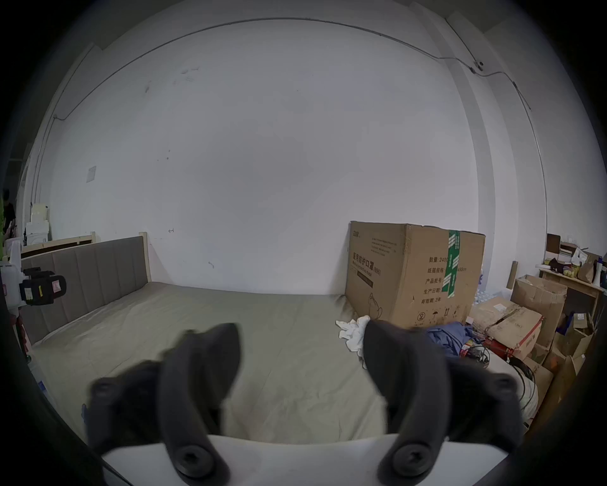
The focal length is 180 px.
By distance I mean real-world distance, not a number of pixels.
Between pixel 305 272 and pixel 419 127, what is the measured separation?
4.847 ft

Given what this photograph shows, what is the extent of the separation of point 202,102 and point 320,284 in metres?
1.630

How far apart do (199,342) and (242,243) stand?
1.092 m

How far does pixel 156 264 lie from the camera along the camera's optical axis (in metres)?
1.075

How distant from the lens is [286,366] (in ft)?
1.651

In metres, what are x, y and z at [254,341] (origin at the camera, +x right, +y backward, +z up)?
(-0.197, -0.627, -0.386)

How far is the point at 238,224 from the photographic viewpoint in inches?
42.98

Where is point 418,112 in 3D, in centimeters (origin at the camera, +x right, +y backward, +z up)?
(96.4, -104.2, 110.7)

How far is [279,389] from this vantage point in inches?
15.93

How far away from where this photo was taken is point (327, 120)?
1037mm

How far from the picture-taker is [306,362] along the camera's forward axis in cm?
53.1

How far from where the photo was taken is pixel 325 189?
109.9cm

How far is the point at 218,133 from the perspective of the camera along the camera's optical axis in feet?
3.284

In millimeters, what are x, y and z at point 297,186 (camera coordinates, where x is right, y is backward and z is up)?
(-42, -1087, 354)

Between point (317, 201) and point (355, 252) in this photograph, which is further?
point (317, 201)

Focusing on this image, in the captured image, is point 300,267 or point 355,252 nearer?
point 355,252

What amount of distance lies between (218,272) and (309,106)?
130.6 cm

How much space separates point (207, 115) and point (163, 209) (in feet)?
2.489

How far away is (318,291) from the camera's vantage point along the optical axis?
117.9 centimetres

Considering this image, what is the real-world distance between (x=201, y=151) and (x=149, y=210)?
60.8 centimetres
